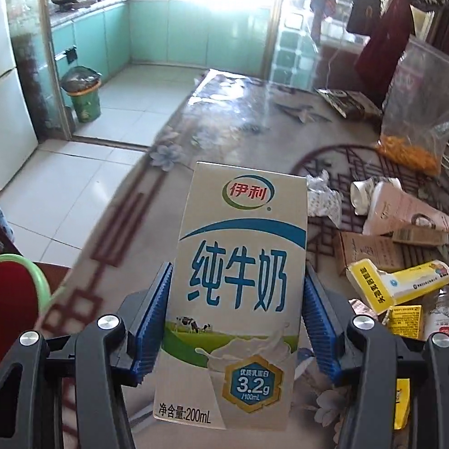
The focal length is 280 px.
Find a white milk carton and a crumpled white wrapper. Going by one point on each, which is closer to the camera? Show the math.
White milk carton: at (236, 303), depth ≈ 9.8 cm
Crumpled white wrapper: at (323, 199), depth ≈ 36.2 cm
Depths: 9.8 < 36.2
Closer: white milk carton
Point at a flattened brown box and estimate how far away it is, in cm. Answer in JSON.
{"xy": [368, 251], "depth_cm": 33.6}
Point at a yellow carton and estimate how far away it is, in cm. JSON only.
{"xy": [395, 281], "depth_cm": 27.6}
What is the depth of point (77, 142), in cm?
161.0
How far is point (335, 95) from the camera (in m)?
0.645
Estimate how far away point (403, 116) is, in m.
0.492
